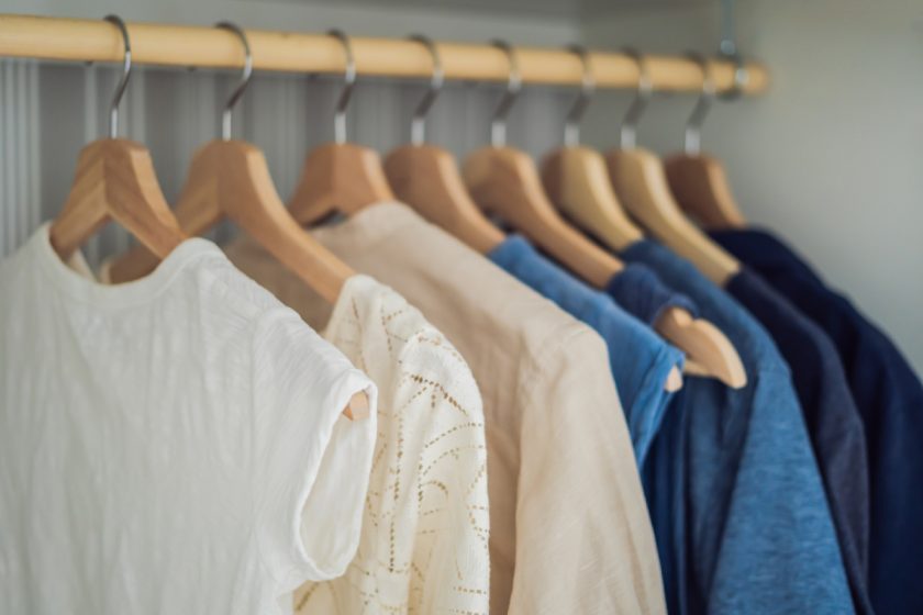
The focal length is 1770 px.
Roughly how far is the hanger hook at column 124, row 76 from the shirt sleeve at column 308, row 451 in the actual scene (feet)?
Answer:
1.2 feet
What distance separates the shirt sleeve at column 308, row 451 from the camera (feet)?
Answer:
3.8 feet
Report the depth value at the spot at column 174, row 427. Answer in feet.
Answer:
4.2 feet
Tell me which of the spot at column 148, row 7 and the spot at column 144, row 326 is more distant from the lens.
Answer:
The spot at column 148, row 7
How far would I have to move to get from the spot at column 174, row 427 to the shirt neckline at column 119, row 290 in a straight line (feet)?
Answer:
0.4 feet
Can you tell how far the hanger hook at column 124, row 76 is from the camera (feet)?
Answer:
4.4 feet
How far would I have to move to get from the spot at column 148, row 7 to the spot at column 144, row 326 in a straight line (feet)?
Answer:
1.3 feet
